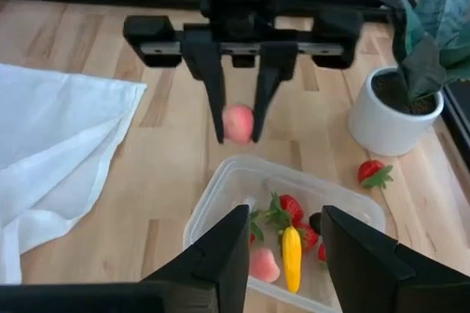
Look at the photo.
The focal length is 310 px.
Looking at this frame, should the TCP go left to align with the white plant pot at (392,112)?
no

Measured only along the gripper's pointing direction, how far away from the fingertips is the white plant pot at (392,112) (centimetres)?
about 25.9 cm

